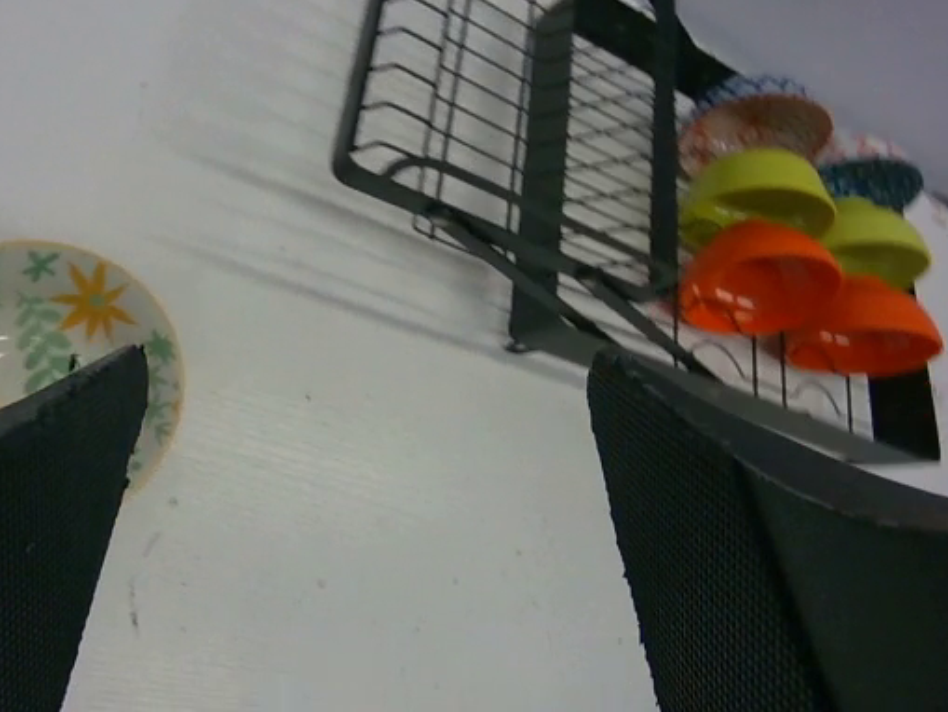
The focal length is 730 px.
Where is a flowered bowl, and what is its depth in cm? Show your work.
Location: (865, 166)
Endpoints: (818, 158), (923, 182)
Size in the image = √((923 − 818)² + (182 − 158)²) = 108 px
Real size ≈ 9.4 cm
Depth = focal length × real size ÷ size in the image = 730 × 9.4 ÷ 108 = 63.5 cm
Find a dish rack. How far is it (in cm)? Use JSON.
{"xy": [529, 69], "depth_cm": 58.6}
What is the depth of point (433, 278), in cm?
48.3
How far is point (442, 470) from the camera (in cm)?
44.7
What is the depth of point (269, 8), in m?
0.477
